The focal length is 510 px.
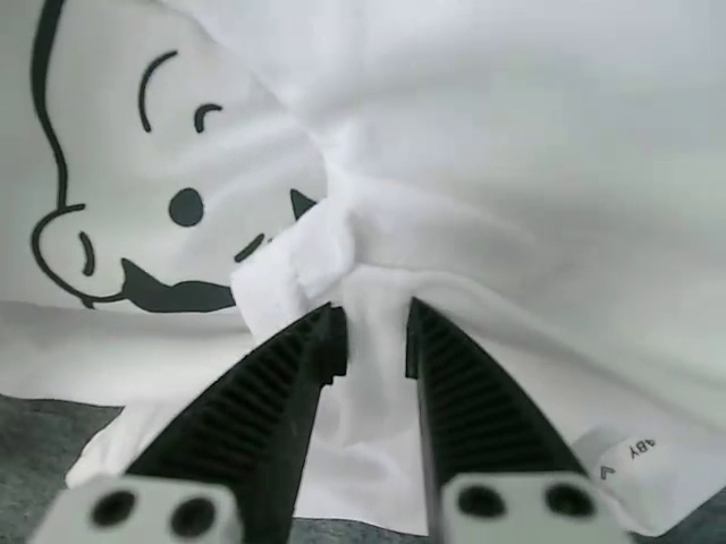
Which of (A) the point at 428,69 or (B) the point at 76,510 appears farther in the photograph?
(A) the point at 428,69

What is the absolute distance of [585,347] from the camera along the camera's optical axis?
135mm

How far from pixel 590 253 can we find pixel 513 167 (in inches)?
1.22

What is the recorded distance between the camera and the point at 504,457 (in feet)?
0.28

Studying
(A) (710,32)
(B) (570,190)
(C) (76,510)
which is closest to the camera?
(C) (76,510)

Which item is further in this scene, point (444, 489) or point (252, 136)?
point (252, 136)

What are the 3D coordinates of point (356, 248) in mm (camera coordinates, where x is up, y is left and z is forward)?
(4, 0, 126)

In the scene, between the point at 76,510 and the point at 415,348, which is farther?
the point at 415,348

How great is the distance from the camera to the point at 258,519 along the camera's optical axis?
8.1 centimetres

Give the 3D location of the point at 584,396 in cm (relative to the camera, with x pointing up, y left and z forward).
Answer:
(-3.6, -6.2, 14.1)

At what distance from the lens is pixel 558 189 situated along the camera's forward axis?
120 millimetres

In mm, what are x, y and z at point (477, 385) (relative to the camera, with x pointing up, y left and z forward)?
(-24, -24, 101)

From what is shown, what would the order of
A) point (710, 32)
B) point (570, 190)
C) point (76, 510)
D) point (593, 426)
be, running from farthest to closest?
point (593, 426) → point (570, 190) → point (710, 32) → point (76, 510)

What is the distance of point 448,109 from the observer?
0.11 meters

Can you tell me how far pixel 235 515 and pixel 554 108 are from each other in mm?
99

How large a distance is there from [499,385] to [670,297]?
61 millimetres

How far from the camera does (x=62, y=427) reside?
203 mm

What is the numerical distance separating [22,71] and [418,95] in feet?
0.30

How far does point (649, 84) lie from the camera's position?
10.6 cm

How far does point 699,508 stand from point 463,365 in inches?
5.86

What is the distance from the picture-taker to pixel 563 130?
0.11 meters

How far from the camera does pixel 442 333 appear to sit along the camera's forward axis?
11.7 centimetres
